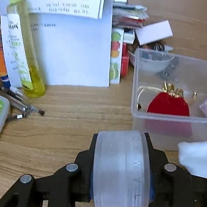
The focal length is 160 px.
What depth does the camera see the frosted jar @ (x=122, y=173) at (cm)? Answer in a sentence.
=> The camera sees the frosted jar @ (x=122, y=173) at a depth of 7.3cm.
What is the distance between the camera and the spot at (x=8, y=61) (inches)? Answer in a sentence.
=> From the viewpoint of this photo, the spot at (x=8, y=61) is 10.2in away.
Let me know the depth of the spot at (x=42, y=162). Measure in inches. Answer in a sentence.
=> The camera sees the spot at (x=42, y=162) at a depth of 7.4in.
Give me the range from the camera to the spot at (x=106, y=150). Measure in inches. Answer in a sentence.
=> Seen from the camera, the spot at (x=106, y=150) lies at a depth of 3.3in.
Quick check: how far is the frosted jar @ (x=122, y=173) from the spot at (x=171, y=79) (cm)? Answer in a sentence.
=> The frosted jar @ (x=122, y=173) and the spot at (x=171, y=79) sit about 27.4cm from each other.
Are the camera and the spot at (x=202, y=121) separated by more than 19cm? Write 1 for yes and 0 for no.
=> 0
